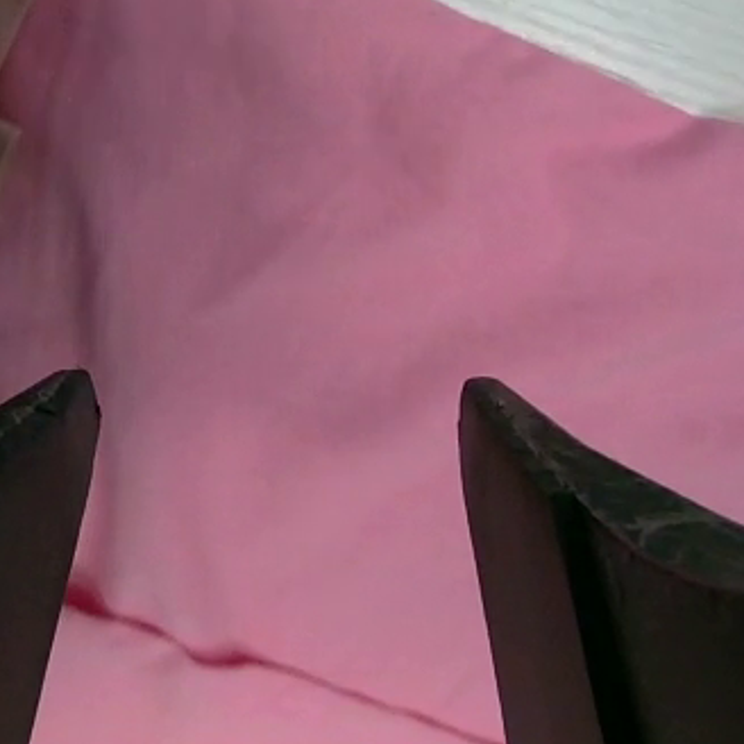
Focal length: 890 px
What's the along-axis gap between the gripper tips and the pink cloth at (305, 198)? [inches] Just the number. 3.2
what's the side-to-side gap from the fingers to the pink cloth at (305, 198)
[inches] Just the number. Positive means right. 0.2
